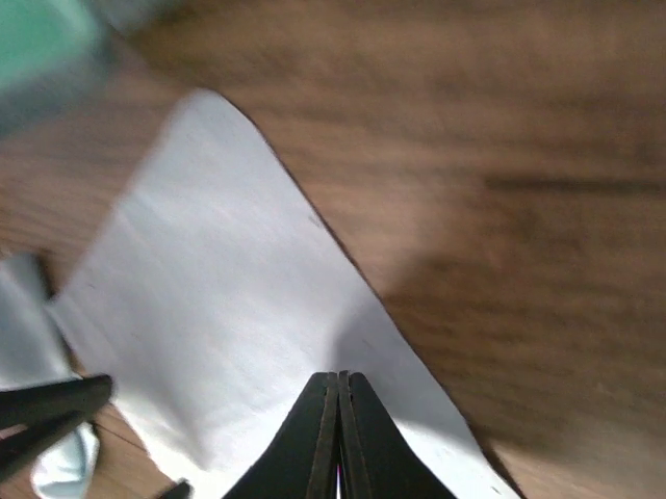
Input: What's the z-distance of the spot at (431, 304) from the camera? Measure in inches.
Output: Depth: 3 in.
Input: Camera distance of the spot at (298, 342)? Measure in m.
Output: It's roughly 0.10 m from the lens.
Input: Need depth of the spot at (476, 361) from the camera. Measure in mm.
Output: 80 mm, roughly.
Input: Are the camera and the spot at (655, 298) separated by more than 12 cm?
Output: no
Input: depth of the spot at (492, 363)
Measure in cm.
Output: The spot at (492, 363) sits about 8 cm away.
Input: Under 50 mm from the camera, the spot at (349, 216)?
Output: no
